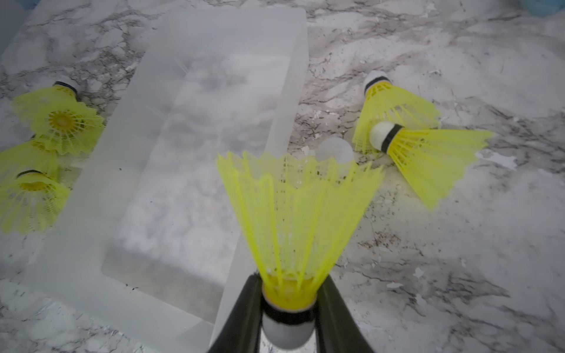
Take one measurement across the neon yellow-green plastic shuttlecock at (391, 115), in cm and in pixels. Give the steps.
Real span ~ 6.2 cm
Opposite edges: (362, 110), (437, 125)
Span in the image = sqrt((437 - 362)**2 + (125 - 110)**2) = 76 px
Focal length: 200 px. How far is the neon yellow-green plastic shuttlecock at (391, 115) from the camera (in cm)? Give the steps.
Depth = focal length * real span / span in the image = 200 * 6.2 / 76 = 16.3 cm
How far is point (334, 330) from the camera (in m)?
0.063
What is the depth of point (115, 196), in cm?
20.9
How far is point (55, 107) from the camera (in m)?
0.253
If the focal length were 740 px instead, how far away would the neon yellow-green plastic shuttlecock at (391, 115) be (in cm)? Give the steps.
Depth = focal length * real span / span in the image = 740 * 6.2 / 76 = 60.4 cm
